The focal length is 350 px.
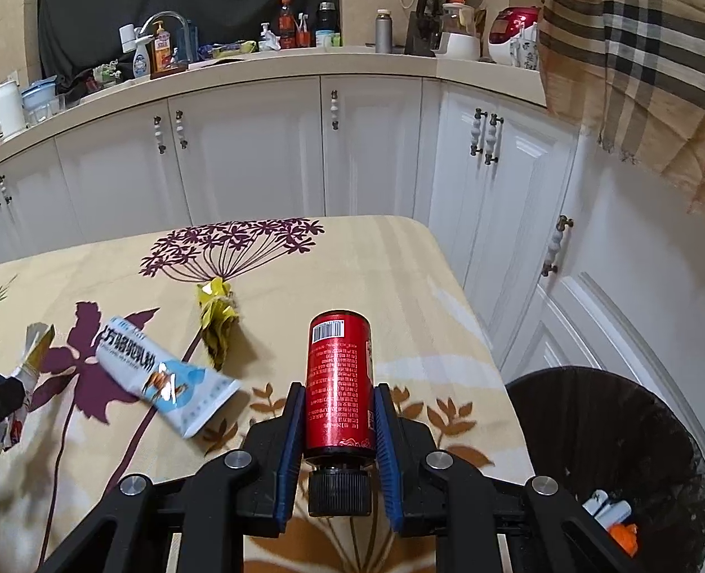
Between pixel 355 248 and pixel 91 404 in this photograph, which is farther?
pixel 355 248

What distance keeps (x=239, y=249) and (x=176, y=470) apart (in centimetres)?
19.6

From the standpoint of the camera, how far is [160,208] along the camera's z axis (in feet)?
3.188

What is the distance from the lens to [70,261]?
11.50 inches

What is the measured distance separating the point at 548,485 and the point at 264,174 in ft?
3.438

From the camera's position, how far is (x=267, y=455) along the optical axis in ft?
0.255

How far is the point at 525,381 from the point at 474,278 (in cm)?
63.8

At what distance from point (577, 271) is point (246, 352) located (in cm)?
52.9

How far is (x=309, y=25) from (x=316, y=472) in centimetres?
162.7

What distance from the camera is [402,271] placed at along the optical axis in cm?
25.9

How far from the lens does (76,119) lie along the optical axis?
0.708 metres

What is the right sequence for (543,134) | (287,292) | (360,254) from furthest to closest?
1. (543,134)
2. (360,254)
3. (287,292)

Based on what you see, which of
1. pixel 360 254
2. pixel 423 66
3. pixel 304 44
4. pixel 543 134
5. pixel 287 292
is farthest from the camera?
pixel 304 44

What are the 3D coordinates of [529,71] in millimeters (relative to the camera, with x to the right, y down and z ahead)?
(310, -381, 466)

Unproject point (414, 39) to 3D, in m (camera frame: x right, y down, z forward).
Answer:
(0.247, -0.970, 1.091)

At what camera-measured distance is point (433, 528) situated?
0.060 m

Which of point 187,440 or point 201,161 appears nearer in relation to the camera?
point 187,440

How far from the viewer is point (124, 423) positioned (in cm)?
15.2

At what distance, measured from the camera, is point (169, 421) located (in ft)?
0.512

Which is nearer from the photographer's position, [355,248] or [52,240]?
[355,248]

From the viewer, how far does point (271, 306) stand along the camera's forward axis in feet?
0.753

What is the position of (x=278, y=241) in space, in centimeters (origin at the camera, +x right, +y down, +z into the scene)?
(-6.4, -3.9, 29.8)

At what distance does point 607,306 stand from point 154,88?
3.737ft
